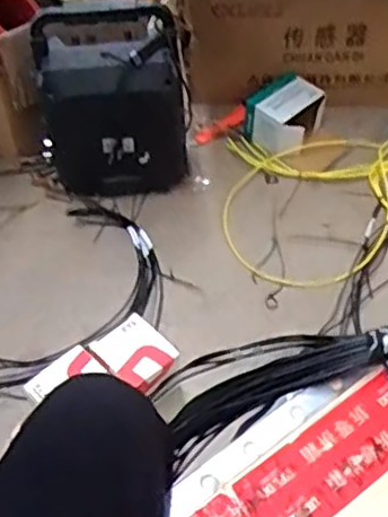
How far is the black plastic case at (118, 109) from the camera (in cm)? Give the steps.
Opposite edges: (108, 0), (108, 197)
Real size: about 32.5 cm
Apparent size = 197 - 0 = 197 px
Focal length: about 720 px
Depth = focal length * real size / apparent size = 720 * 32.5 / 197 = 118.8 cm
